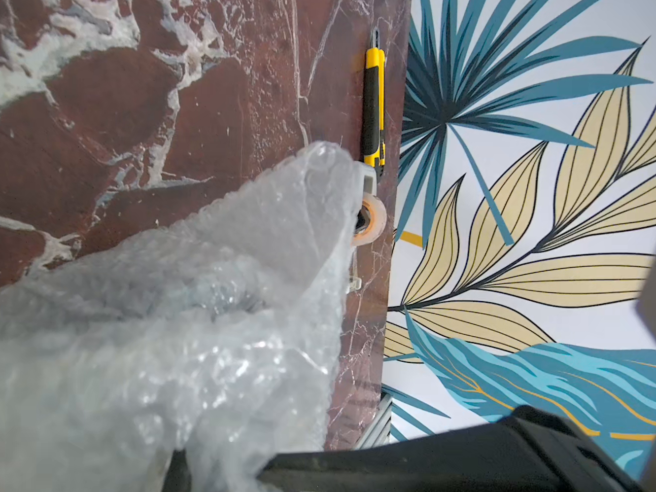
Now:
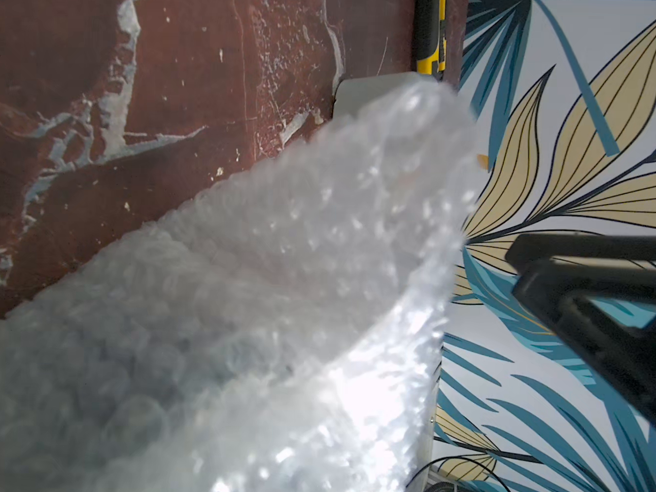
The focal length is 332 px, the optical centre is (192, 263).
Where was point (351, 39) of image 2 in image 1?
[316, 133]
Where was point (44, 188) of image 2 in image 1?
[108, 198]
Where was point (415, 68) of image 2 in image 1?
[363, 160]
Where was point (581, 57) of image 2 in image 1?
[482, 170]
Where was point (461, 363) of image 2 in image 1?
[407, 418]
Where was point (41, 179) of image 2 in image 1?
[107, 192]
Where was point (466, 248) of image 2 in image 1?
[408, 312]
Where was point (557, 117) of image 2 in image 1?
[469, 212]
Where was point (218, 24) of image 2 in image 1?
[227, 111]
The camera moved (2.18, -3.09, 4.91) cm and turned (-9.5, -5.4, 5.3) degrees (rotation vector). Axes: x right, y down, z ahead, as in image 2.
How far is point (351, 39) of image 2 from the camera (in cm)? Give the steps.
Match in image 1: (316, 133)
Lens distortion: small, but non-square pixels can throw off triangulation
Depth ≈ 23.5 cm
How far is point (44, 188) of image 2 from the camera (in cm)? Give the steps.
Match in image 1: (108, 198)
Lens distortion: small
Without the rotation = (108, 198) rotated by (9.5, 5.4, -5.3) degrees = (129, 147)
Disparity in x = 129 - 44 = 85 px
Pixels from centre = 129 - 192 = -63 px
Depth = (focal length * move right - pixels from centre * move ahead) / disparity = (332 * 2.18 - (-63) * 4.91) / 85 = (723.76 - (-309.33)) / 85 = 1033.09 / 85 = 12.2 cm
